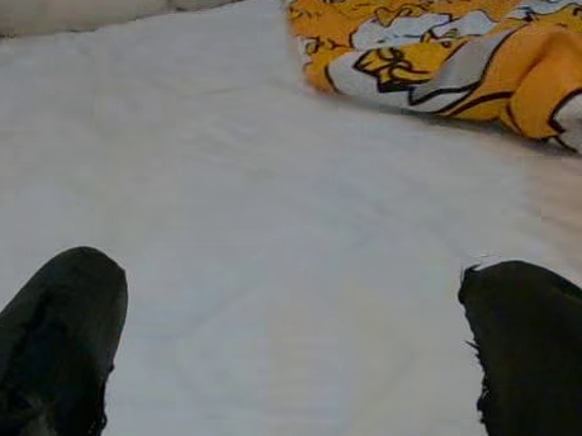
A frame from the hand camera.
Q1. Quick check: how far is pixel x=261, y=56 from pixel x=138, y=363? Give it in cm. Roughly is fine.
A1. About 60 cm apart.

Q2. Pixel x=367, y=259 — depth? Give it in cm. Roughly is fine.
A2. 38 cm or so.

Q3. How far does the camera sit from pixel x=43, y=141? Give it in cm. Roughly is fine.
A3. Roughly 64 cm.

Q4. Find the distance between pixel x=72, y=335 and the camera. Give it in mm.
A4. Around 74 mm.

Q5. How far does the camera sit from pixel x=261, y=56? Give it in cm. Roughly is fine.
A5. Estimated at 81 cm.

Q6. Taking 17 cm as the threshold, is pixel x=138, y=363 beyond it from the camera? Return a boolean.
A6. true

